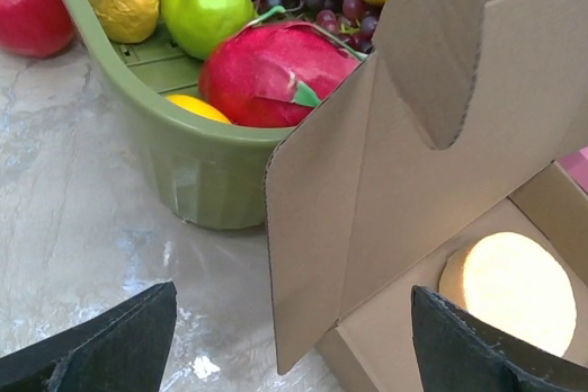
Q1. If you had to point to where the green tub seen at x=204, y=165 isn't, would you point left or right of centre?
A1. right

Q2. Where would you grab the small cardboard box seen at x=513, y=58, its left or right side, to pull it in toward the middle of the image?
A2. left

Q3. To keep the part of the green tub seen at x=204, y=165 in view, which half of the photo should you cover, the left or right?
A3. right

